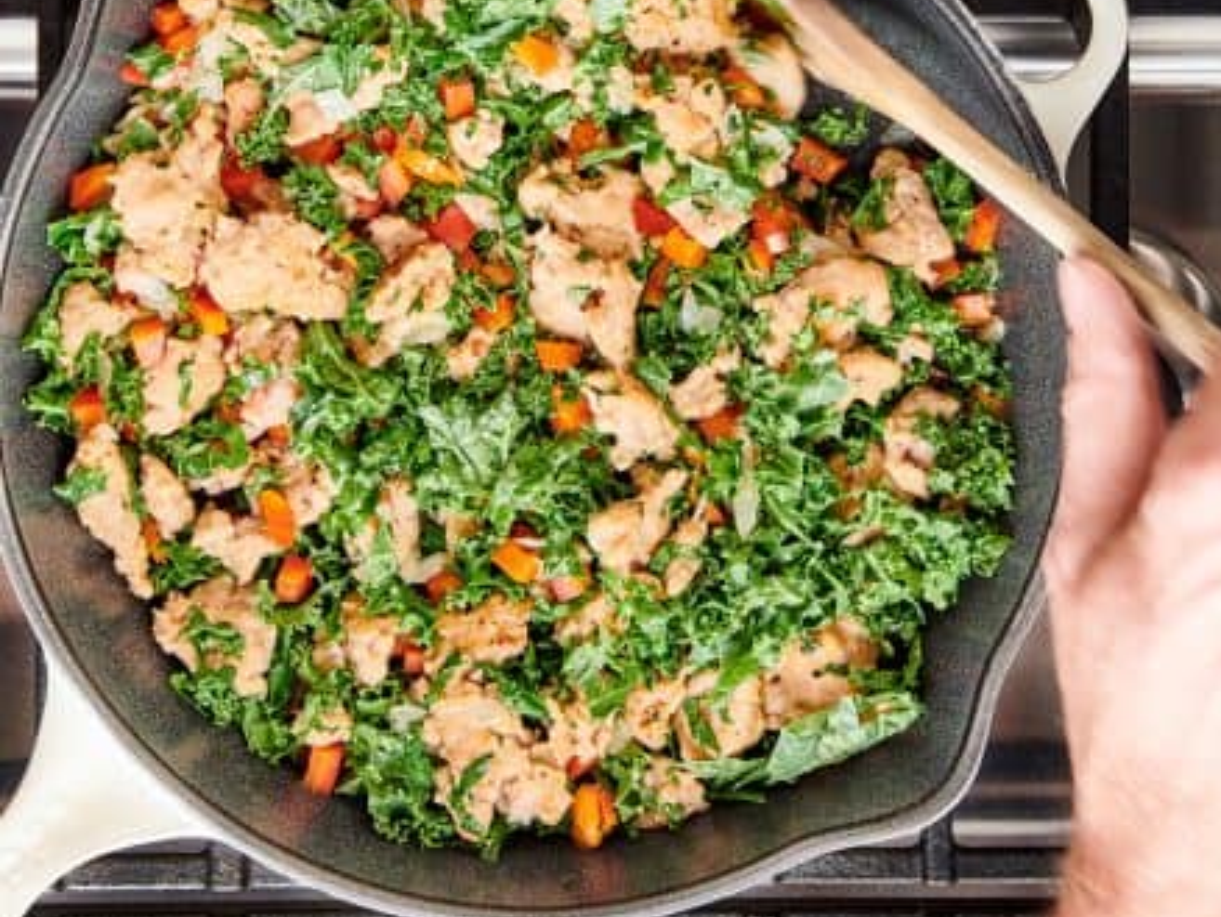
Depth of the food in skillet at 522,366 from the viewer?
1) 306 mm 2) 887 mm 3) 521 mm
2)

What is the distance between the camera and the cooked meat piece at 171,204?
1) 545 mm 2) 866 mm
2)

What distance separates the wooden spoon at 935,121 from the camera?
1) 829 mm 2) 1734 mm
1)

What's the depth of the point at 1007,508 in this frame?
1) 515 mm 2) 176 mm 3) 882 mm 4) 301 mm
3)

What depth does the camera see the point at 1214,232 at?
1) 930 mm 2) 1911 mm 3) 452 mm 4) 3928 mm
1)

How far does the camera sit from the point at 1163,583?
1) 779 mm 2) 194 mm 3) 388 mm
1)

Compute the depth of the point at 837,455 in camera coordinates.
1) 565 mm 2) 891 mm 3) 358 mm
2)

